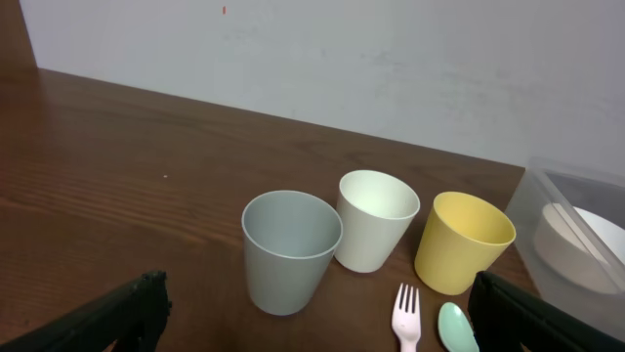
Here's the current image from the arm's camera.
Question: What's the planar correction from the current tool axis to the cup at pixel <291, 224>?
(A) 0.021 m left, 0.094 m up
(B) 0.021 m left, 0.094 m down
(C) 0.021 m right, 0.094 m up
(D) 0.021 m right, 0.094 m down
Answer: B

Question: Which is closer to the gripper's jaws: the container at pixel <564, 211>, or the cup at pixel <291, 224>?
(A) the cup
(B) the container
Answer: A

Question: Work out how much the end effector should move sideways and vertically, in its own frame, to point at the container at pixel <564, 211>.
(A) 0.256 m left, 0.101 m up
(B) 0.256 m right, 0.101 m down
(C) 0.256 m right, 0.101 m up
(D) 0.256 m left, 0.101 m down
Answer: B

